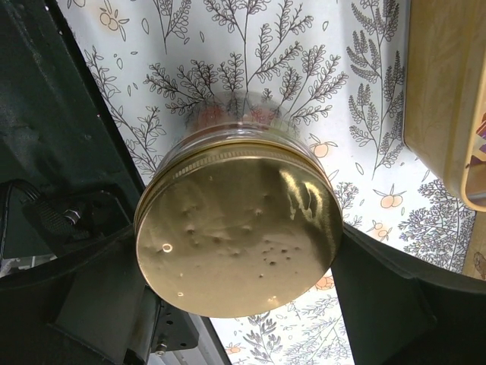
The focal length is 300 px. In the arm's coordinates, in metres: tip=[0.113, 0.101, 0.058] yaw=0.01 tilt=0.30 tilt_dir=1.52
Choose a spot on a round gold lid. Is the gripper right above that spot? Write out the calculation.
Round gold lid: at (238, 227)
Where the gripper would land: (240, 224)
Error right in the image: about -0.001 m
Error up in the image: about 0.023 m
Image right, in the arm's axes = (cos(yaw), sin(yaw)) = (cos(0.01), sin(0.01)) = (1.000, 0.010)
Image up, in the arm's axes = (-sin(yaw), cos(yaw)) = (-0.010, 1.000)
Move = error right * image right + error up * image up = -0.001 * (1.000, 0.010) + 0.023 * (-0.010, 1.000) = (-0.001, 0.023) m
Target = tip + move = (0.113, 0.101) + (-0.001, 0.023) = (0.112, 0.124) m
Distance to move = sqrt((-0.001)^2 + 0.023^2) = 0.023 m
Lined up (within 0.02 m)? 0.023 >= 0.02, so no
